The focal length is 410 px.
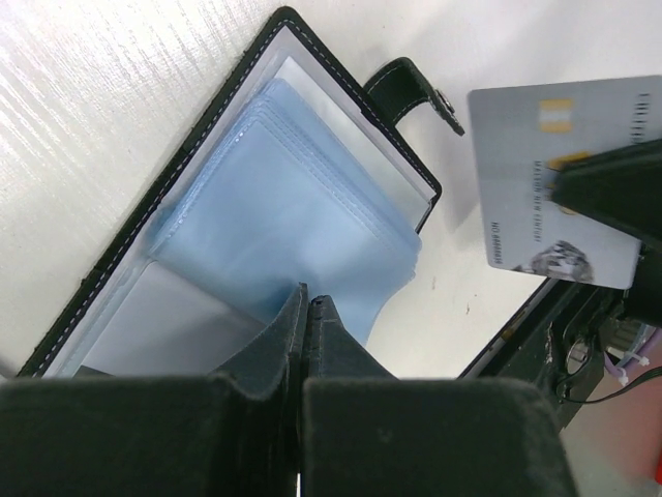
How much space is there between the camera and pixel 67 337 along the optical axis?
0.116 m

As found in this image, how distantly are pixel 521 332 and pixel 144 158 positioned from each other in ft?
0.855

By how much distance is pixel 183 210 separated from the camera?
0.118 meters

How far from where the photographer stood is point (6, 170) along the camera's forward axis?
102 mm

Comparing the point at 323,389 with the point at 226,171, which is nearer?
the point at 323,389

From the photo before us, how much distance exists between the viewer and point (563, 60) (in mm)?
222

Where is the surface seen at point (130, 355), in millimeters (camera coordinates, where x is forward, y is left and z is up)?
(123, 62, -31)

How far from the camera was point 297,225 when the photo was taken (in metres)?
0.139

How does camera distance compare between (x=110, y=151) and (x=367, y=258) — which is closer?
(x=110, y=151)

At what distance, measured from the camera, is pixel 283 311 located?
0.405ft

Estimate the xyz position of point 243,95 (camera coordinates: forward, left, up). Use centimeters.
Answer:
(12.8, 2.9, 5.0)

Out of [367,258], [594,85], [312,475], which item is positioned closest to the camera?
[312,475]

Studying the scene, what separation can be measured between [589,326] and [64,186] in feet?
1.118

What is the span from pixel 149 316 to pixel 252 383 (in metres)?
0.067

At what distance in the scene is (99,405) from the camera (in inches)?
1.28

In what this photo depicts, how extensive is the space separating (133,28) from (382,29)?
0.089m

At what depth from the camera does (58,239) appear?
11.1 centimetres
